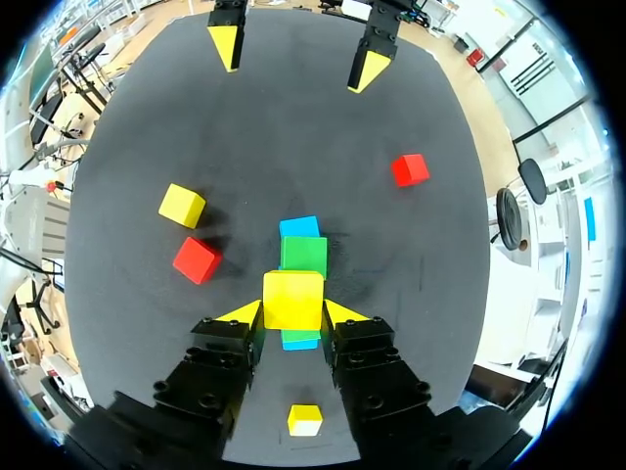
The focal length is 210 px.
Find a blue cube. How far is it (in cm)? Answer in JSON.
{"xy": [305, 225], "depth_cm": 17.1}
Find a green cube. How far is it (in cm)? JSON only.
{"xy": [303, 254], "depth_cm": 13.8}
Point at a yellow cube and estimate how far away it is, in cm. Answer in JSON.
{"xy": [181, 206], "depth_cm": 15.9}
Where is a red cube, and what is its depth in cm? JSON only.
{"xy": [197, 259], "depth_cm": 15.5}
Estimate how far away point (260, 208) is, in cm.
19.8
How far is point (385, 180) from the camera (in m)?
0.222
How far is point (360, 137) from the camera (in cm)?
22.6
